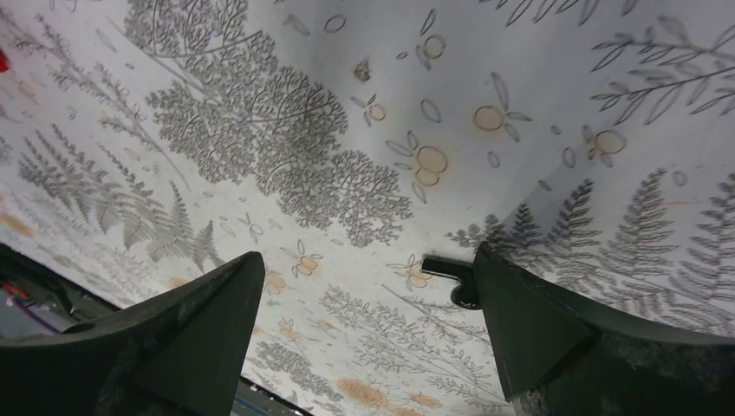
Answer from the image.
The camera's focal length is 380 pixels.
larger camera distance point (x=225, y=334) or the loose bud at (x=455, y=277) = the loose bud at (x=455, y=277)
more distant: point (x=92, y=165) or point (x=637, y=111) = point (x=92, y=165)
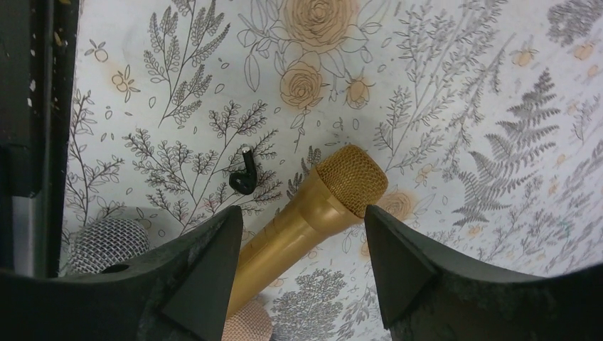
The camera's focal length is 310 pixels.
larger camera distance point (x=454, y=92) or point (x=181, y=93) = point (x=454, y=92)
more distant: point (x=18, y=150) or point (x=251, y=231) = point (x=251, y=231)
